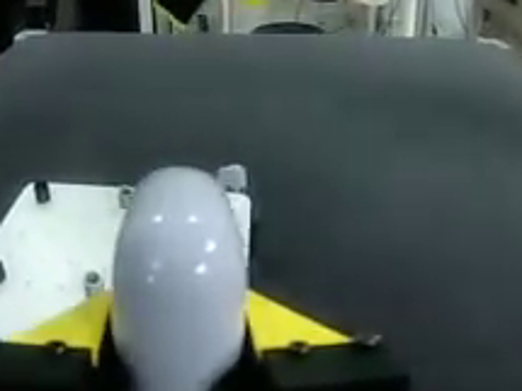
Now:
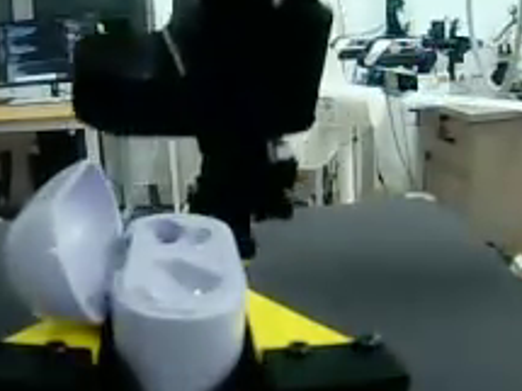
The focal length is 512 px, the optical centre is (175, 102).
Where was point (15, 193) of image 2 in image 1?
[61, 17]
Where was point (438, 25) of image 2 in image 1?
out of view
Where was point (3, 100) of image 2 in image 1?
out of view
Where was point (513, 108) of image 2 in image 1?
out of view
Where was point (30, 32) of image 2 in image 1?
out of view
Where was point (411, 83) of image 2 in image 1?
out of view
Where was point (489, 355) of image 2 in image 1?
out of view
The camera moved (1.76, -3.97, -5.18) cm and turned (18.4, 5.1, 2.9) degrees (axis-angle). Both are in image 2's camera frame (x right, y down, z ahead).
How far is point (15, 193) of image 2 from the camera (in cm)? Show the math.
Match in image 1: (61, 17)
Lens distortion: too large to triangulate
Depth ≈ 243.1 cm
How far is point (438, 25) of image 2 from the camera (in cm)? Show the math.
Match in image 1: out of view, so can't triangulate
Depth ≈ 166.8 cm
